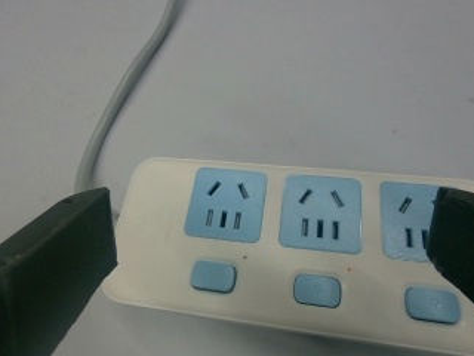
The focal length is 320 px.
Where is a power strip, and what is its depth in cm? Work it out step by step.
Pixel: (282, 248)
Endpoints: (311, 333), (326, 169)
Size in pixels = sqrt((326 - 311)^2 + (333 - 169)^2) = 165 px
Real size: about 7.0 cm
Depth = focal length * real size / size in pixels = 320 * 7.0 / 165 = 13.6 cm
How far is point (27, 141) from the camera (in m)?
0.216
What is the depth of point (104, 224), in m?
0.084
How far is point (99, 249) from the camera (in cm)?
8.3
